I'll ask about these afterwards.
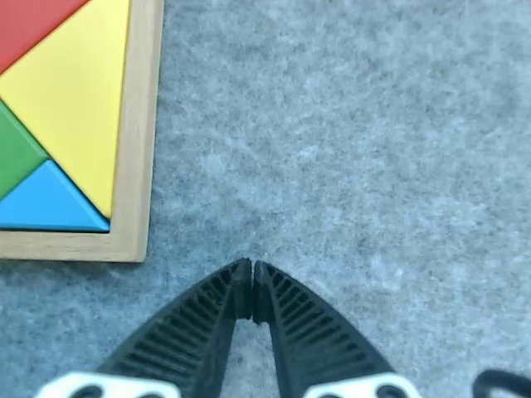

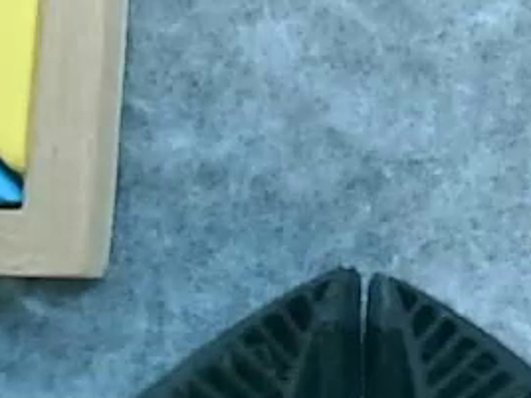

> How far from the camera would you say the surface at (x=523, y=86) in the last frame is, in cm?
13.5
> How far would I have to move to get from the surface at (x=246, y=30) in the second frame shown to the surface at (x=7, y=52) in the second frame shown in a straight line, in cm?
3.5
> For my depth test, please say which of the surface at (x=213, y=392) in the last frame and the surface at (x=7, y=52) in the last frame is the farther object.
surface at (x=7, y=52) in the last frame
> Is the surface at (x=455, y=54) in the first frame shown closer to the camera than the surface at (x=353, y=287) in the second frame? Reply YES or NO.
NO
